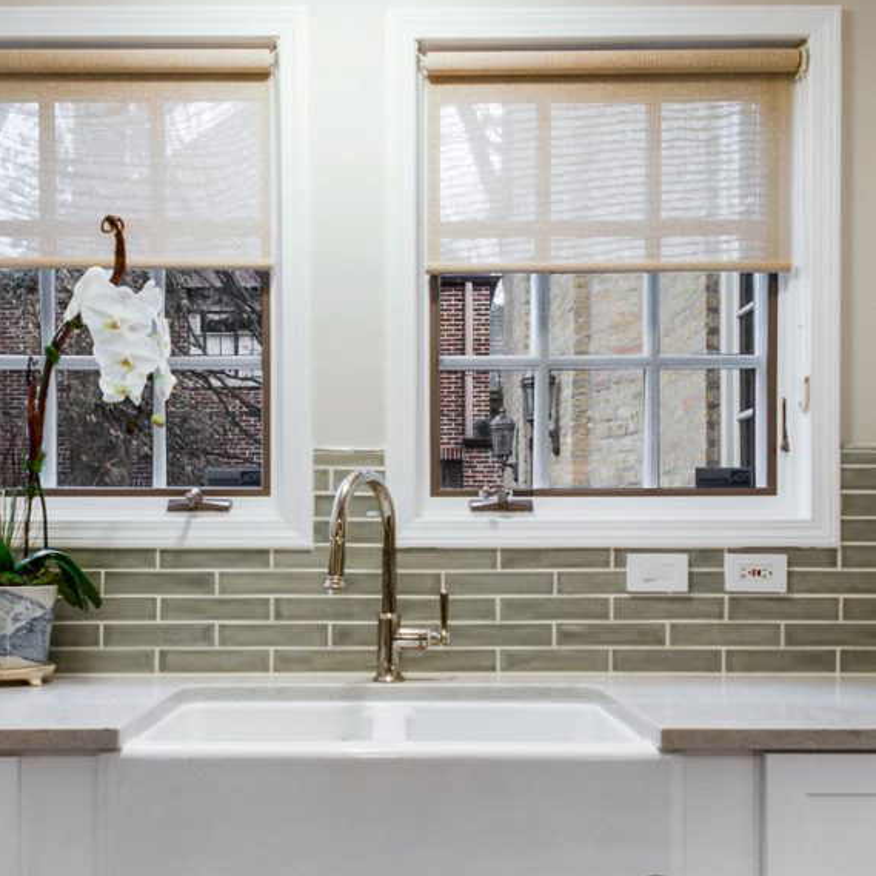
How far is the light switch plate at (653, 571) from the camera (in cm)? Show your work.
Opposite edges: (625, 574), (689, 574)
Real span ≈ 12.9 cm
Apparent span = 689 - 625 = 64 px
Focal length ≈ 1070 px
Depth = focal length · real span / apparent span = 1070 · 12.9 / 64 = 215.7 cm
